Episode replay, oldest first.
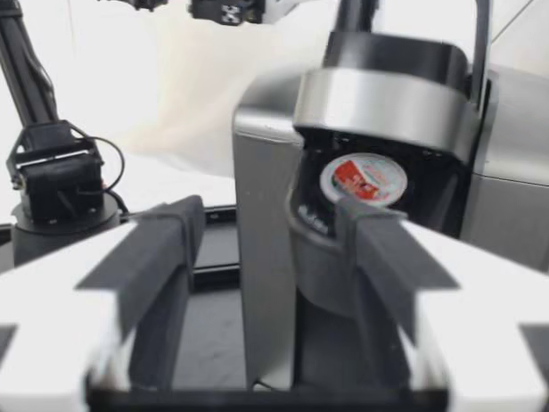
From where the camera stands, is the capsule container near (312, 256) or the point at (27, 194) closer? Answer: It looks like the capsule container near (312, 256) is nearer.
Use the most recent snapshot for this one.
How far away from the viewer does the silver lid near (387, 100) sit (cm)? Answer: Looks like 29.1 cm.
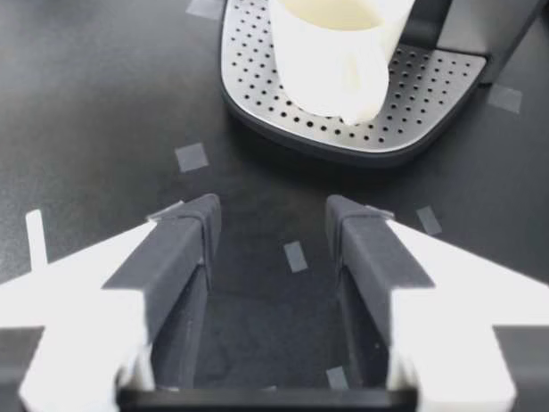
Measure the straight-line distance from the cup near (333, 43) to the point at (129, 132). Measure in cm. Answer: That's roughly 17.3 cm.
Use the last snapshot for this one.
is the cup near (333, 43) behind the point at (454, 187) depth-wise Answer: No
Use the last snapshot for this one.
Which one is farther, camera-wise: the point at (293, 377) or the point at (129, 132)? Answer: The point at (129, 132), by depth.
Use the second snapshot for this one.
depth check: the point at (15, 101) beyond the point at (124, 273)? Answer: Yes
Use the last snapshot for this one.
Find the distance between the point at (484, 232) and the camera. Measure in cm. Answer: About 36.1 cm from the camera.
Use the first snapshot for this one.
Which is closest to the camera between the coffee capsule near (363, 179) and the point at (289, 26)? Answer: Pretty sure it's the coffee capsule near (363, 179).
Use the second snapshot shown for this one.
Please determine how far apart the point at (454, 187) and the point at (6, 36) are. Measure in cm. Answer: Around 35.2 cm, point to point.
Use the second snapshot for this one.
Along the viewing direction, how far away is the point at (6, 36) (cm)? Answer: Maybe 43.6 cm.
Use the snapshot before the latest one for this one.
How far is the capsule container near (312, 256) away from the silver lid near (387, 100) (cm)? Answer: The distance is about 9.7 cm.
